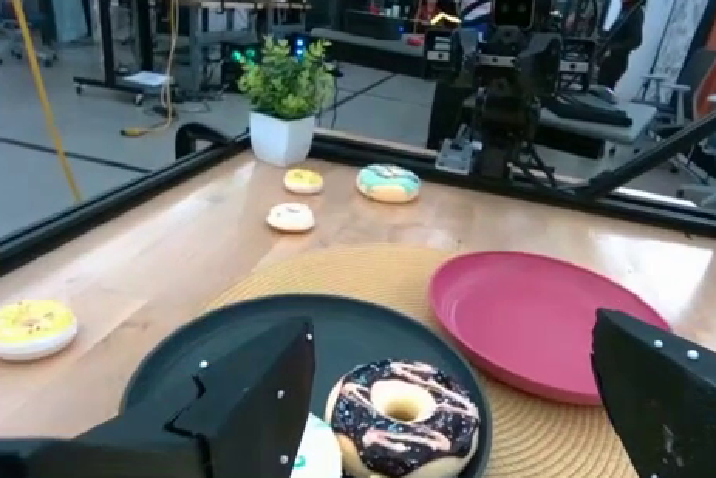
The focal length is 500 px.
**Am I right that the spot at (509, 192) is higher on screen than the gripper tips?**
Yes.

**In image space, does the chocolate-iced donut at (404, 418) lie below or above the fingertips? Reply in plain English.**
In the photo, the chocolate-iced donut at (404, 418) is below the fingertips.

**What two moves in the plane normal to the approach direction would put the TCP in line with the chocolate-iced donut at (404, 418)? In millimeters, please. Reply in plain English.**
10mm left and 129mm down, then it's aligned.

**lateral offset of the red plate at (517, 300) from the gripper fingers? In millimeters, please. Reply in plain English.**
About 90mm right, I think.

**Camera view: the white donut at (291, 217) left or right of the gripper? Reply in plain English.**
Left, no doubt.

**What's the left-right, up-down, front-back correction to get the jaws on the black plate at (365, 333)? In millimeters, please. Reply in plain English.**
I'd say 37mm left, 130mm down and 214mm forward.

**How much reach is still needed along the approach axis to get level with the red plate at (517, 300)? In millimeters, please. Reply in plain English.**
302mm more.

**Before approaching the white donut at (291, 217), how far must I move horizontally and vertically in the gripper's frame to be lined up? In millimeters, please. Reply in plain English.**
The gripper should go 128mm left and 104mm down.

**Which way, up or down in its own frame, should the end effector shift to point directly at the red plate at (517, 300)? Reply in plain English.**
It's down in the gripper's frame.

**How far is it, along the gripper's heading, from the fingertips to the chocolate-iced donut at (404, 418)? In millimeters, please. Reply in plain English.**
The chocolate-iced donut at (404, 418) is 125mm ahead.

